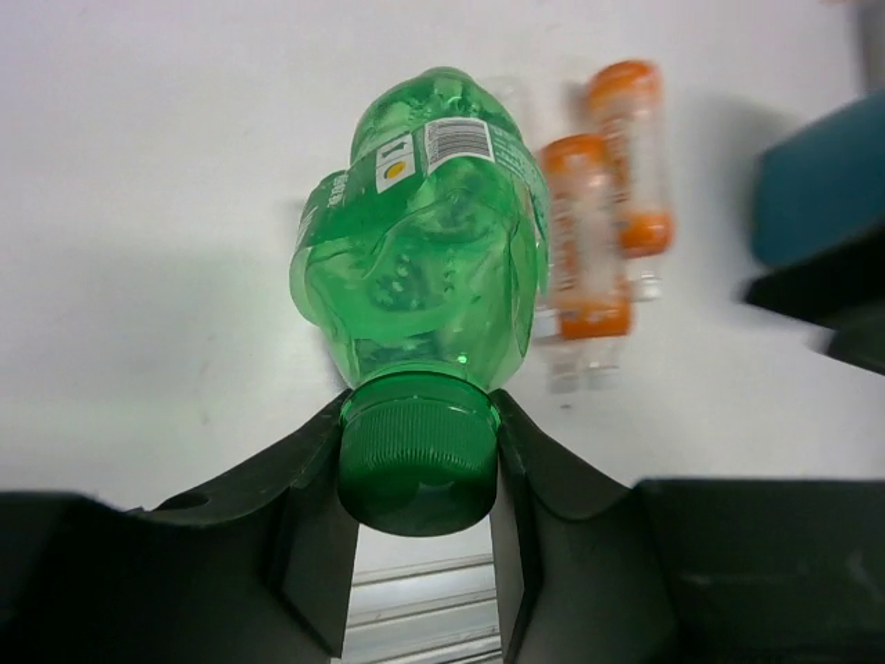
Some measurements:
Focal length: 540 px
Reading the image line by line, starting at the top like a page of text, which of the green bottle at (419, 263) or the green cap at (419, 441) comes later?
Answer:
the green cap
Cutting away the image from the top down, is the green bottle at (419, 263) gone before the green cap at (419, 441)?
Answer:
yes
